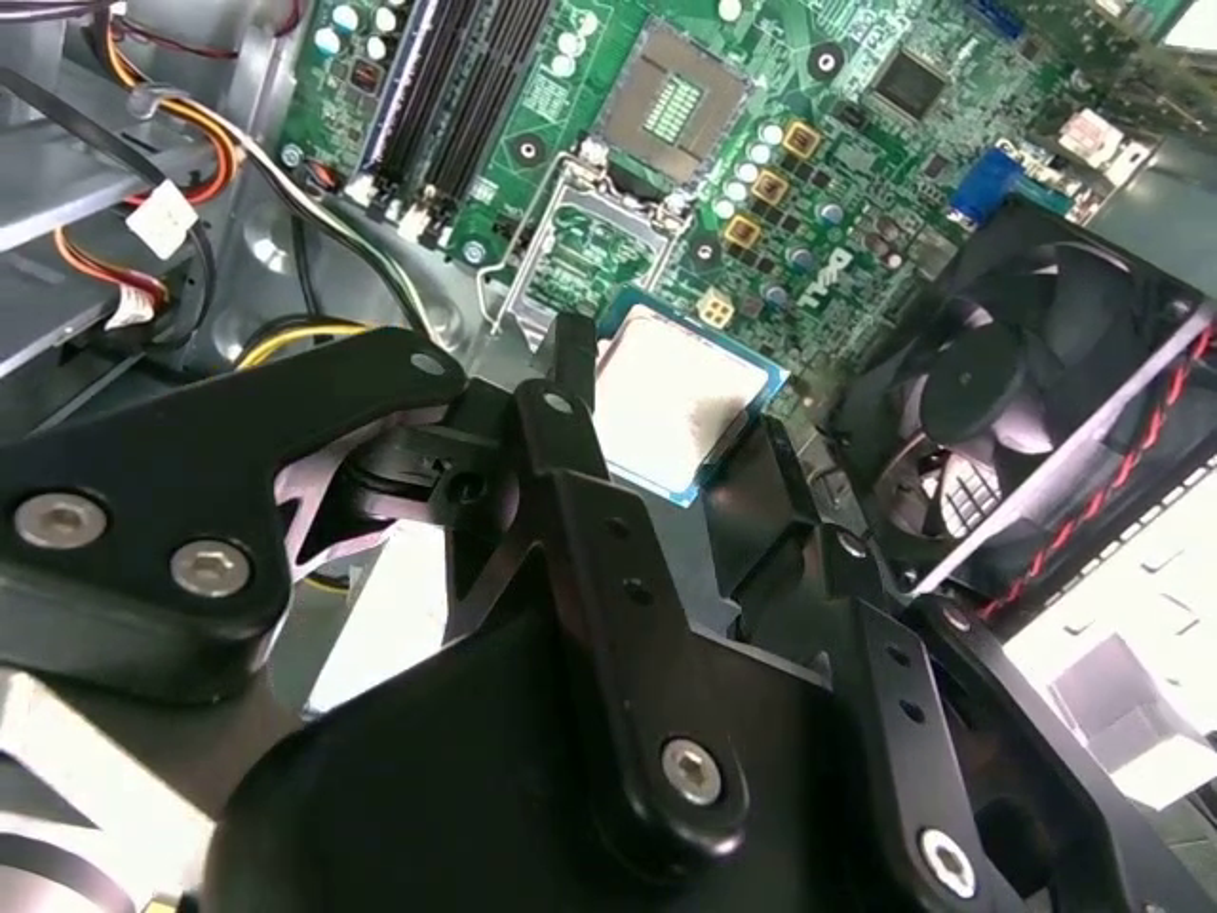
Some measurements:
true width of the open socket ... 4.1 centimetres
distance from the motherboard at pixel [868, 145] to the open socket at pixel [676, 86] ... 7.2 centimetres
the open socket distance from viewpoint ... 25.6 centimetres
